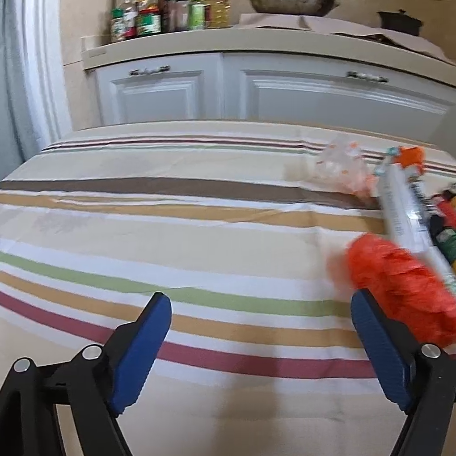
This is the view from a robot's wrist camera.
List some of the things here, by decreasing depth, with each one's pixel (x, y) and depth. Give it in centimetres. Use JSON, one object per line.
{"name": "black cooking pot", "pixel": [399, 21], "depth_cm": 69.9}
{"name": "orange plastic object", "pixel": [407, 157], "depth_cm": 29.8}
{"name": "clear plastic bag", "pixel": [342, 166], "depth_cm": 26.1}

